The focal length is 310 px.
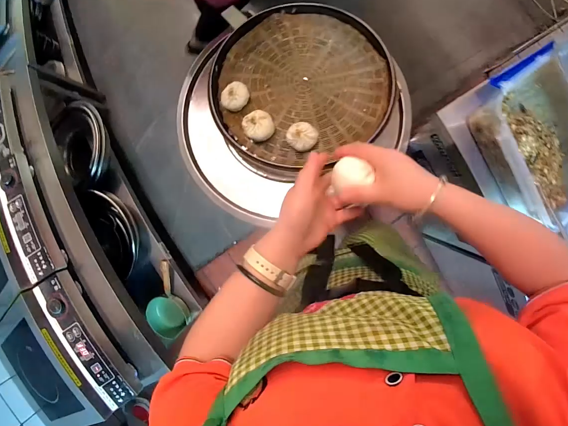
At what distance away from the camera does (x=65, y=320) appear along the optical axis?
62.7 centimetres

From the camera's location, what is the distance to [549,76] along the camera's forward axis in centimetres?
39.9

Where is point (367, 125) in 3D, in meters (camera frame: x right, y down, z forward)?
(0.182, -0.193, 0.639)

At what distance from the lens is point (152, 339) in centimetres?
73.0

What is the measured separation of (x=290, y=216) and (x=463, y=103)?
38.0cm

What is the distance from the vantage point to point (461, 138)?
0.435 m

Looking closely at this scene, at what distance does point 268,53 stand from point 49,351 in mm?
935

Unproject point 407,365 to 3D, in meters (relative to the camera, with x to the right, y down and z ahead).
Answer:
(0.080, 0.102, 0.171)

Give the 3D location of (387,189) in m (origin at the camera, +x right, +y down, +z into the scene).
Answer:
(0.117, -0.026, 0.334)

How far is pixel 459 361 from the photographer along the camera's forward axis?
162mm

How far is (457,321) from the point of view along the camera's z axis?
19.2 centimetres

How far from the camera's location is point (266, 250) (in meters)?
0.349

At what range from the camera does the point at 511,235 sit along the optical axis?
0.265 m

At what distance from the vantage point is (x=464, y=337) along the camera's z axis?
0.578ft

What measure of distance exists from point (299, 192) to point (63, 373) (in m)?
0.770
